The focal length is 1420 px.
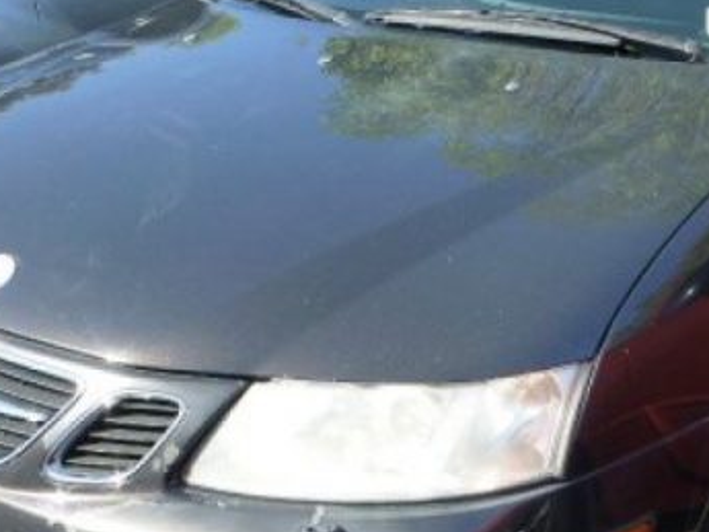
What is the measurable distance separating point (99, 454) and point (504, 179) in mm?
843

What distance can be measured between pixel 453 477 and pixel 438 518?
6cm

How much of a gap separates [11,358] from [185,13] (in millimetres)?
1510

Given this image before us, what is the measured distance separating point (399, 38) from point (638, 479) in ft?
4.36

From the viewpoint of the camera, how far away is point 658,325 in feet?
6.95

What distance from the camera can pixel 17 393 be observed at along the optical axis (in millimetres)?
2131

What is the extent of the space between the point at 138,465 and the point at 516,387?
553 millimetres

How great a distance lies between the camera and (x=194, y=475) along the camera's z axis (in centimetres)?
202

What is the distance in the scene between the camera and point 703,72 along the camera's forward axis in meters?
2.84

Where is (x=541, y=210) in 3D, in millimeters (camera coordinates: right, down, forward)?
(306, -91, 2327)

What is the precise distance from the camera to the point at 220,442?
202cm

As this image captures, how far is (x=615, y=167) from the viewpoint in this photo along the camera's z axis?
2.46 m

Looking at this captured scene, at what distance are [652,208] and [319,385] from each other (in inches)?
26.3

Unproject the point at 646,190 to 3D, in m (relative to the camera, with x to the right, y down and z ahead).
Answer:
(0.49, -0.13, 2.38)

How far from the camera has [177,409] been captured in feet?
6.68

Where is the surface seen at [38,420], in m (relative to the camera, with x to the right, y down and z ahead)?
(-0.47, 0.23, 2.10)

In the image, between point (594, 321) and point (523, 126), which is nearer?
point (594, 321)

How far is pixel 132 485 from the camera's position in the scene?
2.03m

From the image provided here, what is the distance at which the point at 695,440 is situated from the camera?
2170mm
